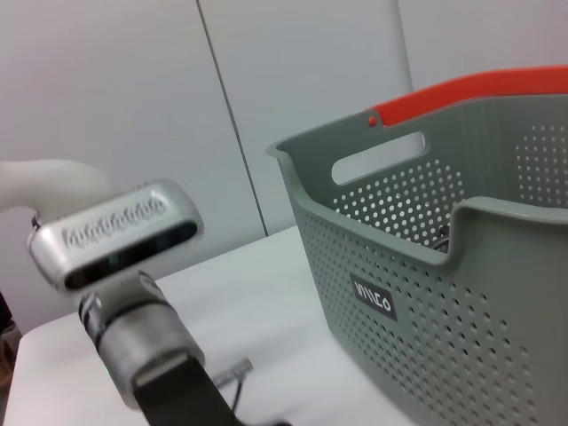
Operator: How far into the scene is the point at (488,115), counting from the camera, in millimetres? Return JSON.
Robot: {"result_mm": 557}
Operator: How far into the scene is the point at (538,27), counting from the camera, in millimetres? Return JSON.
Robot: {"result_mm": 654}
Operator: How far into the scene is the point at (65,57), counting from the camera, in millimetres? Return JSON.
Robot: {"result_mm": 737}
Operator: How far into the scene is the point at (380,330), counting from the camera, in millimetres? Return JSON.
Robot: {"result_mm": 385}
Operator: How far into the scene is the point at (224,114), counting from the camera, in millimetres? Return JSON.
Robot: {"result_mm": 819}
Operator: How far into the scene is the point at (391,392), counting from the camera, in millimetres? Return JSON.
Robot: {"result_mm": 414}
